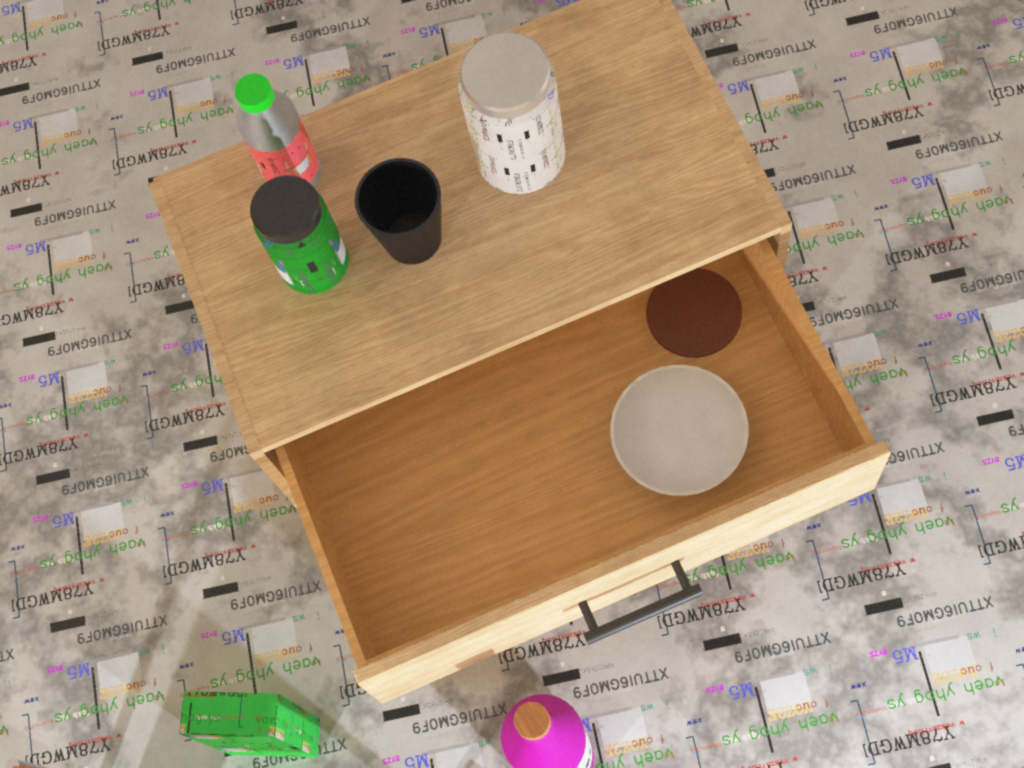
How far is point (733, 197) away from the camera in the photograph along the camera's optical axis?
1330 millimetres

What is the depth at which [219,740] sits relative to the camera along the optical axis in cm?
146.7

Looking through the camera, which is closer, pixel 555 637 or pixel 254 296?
pixel 254 296

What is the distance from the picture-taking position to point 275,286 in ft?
4.41

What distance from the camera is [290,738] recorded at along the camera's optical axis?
4.842ft

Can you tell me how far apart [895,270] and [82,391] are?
92.8 cm

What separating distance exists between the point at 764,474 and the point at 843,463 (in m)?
0.13

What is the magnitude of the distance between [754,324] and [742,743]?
0.44 meters

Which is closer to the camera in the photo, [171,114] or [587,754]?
[587,754]

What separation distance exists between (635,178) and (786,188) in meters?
0.46

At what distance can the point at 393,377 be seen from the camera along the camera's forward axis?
1.30 m

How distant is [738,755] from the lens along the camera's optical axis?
1548 mm

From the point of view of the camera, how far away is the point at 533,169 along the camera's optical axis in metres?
1.31

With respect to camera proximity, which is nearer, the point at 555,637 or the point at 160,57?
the point at 555,637

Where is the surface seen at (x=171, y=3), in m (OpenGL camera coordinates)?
(-0.426, 0.476, -1.919)

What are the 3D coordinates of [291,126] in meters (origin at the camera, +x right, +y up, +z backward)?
(-0.184, 0.214, -1.278)

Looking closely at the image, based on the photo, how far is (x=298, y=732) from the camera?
150.8 centimetres
